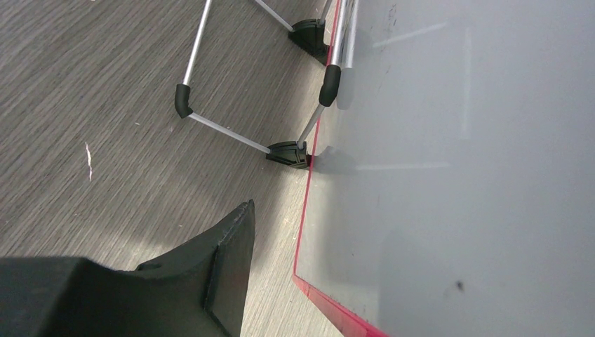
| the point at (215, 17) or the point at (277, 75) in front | The point at (215, 17). |
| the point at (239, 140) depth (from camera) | 29 cm. |
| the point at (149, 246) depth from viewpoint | 23 cm. |
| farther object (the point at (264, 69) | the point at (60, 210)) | The point at (264, 69). |
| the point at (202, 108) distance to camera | 26 cm. |
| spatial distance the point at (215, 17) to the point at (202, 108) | 9 cm. |
